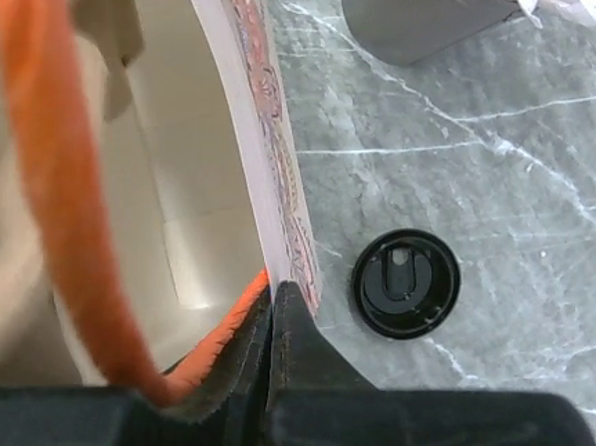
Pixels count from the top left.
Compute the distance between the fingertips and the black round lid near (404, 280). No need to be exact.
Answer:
I estimate 12 in.
